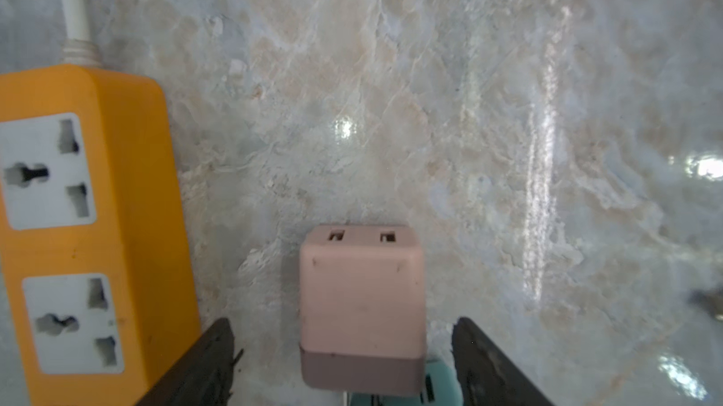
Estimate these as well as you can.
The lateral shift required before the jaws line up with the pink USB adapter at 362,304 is 0.6 centimetres to the right.
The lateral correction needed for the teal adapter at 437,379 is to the right.
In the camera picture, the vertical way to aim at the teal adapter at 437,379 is down.
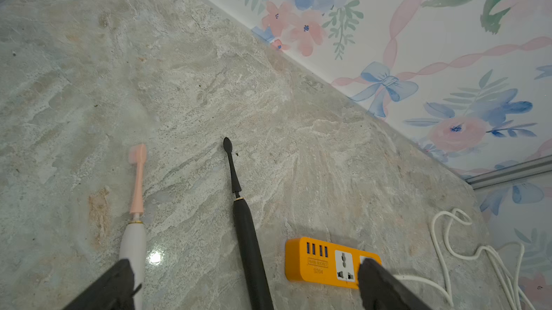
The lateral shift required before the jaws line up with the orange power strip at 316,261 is 9.0 centimetres to the right.
